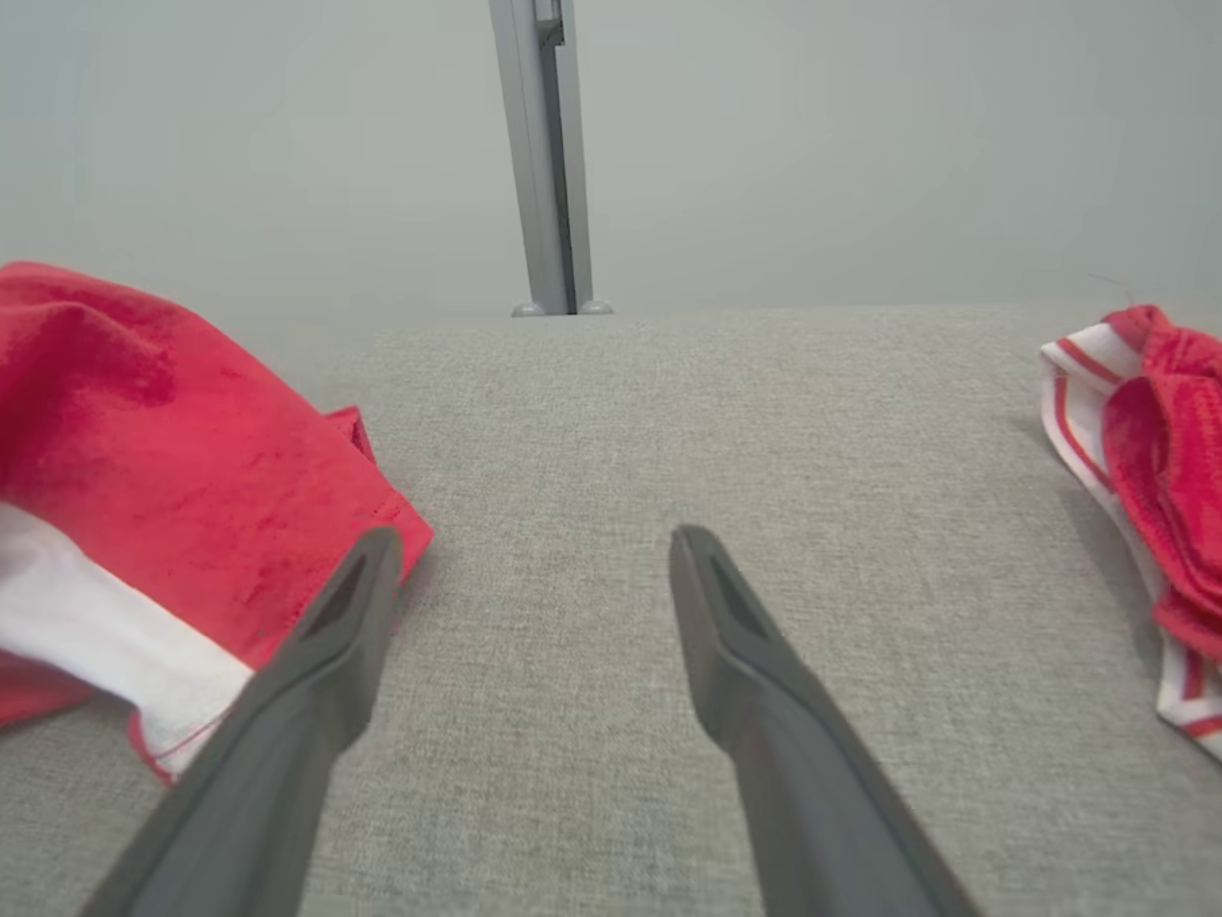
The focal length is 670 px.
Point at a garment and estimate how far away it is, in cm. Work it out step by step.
Position in the image: (8, 484)
Endpoints: (39, 715), (51, 267)
Apparent span = √((51 − 39)² + (715 − 267)²) = 448 px
True span ≈ 12.0 cm
Distance from the camera = focal length × true span / apparent span = 670 × 12.0 / 448 = 17.9 cm
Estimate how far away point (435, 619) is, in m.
0.187
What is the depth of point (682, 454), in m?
0.235
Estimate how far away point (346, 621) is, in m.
0.088
